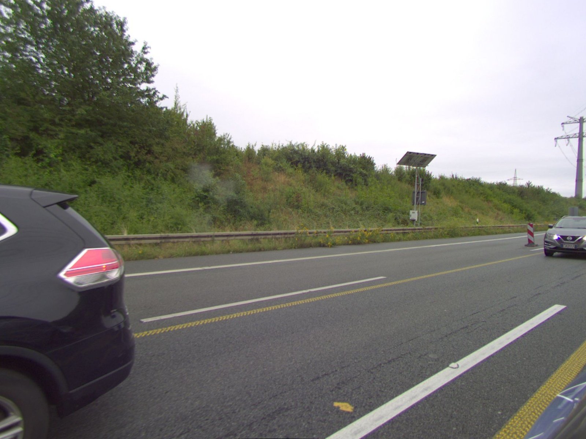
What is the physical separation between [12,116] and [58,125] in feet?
8.69

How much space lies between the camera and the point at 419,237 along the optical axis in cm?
2348

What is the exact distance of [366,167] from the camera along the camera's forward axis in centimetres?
3651

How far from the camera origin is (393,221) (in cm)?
2811

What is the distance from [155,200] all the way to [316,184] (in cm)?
1443

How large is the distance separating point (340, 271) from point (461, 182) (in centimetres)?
5322

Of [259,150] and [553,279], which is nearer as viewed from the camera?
[553,279]

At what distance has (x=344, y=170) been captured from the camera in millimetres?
33795

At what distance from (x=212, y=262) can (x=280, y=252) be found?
12.1 feet

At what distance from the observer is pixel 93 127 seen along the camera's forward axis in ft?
59.1

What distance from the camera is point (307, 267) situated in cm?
1037

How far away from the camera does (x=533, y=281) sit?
8597 millimetres

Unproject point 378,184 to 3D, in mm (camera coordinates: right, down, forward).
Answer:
(8352, -3353, 36236)

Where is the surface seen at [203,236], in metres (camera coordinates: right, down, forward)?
(-3.43, 0.62, 13.77)

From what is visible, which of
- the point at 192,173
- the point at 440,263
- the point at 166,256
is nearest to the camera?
the point at 440,263

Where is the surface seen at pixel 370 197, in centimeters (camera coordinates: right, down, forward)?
(614, -168, 2940)

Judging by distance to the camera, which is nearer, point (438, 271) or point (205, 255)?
point (438, 271)

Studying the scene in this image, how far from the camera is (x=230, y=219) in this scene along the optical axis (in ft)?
63.1

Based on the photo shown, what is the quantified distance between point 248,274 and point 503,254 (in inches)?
418

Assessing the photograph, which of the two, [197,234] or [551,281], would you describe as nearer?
[551,281]

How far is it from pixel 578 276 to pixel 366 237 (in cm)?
1137

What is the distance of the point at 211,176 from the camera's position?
71.2 ft

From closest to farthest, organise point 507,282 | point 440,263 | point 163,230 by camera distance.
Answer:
point 507,282 < point 440,263 < point 163,230
